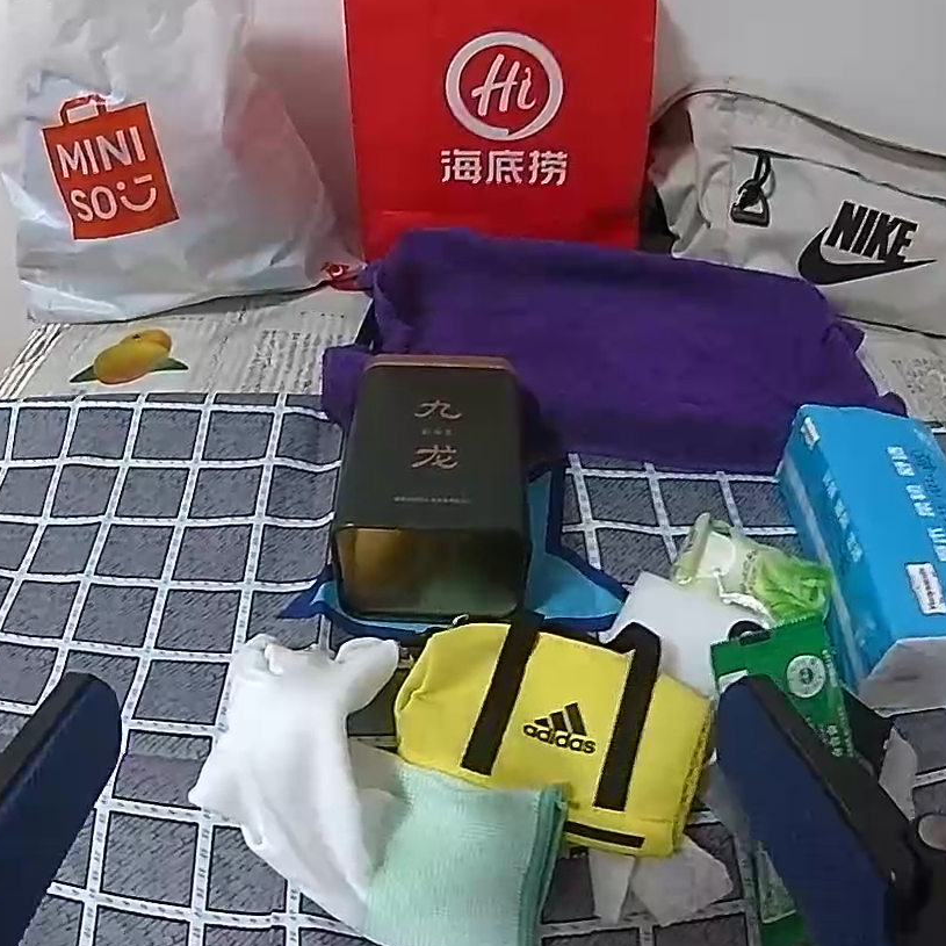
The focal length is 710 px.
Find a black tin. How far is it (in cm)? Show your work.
Pixel: (433, 483)
Edge pixels: (337, 489), (527, 494)
Apparent size = sqrt((527 - 337)**2 + (494 - 489)**2) = 190 px
Actual size ~ 7.8 cm
Distance = focal length * actual size / apparent size = 710 * 7.8 / 190 = 29.1 cm
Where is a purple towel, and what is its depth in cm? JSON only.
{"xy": [607, 355], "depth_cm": 46.5}
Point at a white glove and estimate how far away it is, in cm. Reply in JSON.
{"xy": [282, 751], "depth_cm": 21.2}
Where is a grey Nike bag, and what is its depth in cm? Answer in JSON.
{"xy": [828, 216], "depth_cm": 48.2}
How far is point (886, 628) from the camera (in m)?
0.24
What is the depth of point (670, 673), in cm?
25.5
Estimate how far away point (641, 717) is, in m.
0.23
